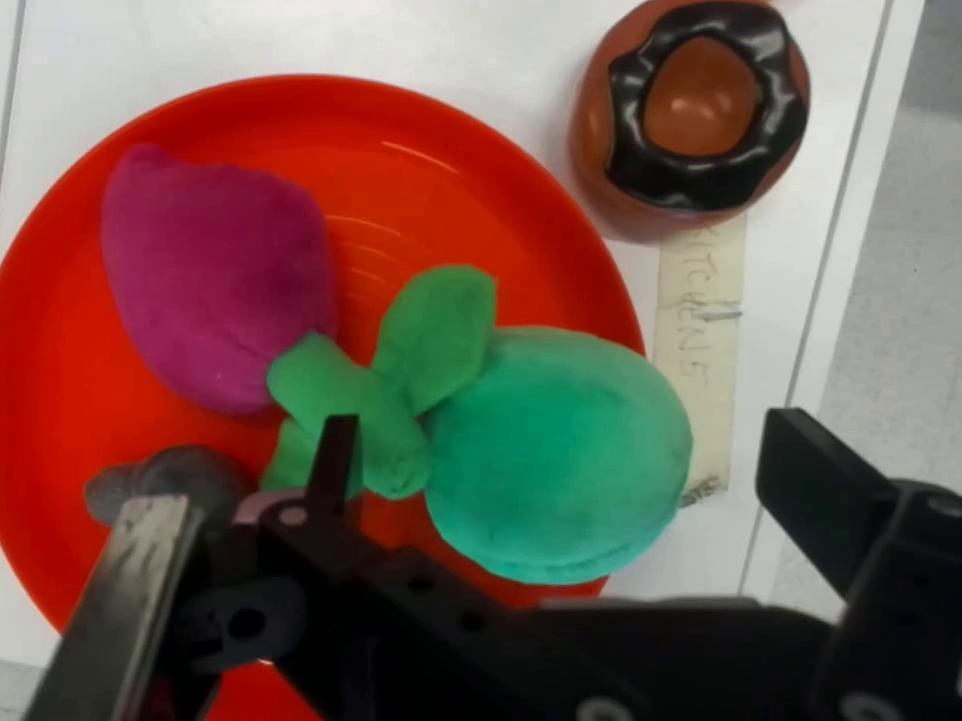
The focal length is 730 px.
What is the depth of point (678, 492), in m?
0.170
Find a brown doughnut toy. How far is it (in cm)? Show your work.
Location: (698, 105)
Edge pixels: (573, 118), (806, 118)
Size in pixels = 806 − 573 = 233 px
True size ≈ 5.8 cm
Depth = focal length × true size ÷ size in pixels = 730 × 5.8 ÷ 233 = 18.2 cm
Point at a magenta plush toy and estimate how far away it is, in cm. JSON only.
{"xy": [215, 280], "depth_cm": 17.3}
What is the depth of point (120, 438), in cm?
21.9
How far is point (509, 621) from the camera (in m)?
0.084
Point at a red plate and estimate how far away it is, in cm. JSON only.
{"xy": [30, 300], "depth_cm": 20.4}
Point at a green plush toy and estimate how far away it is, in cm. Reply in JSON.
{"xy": [558, 461], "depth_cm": 15.9}
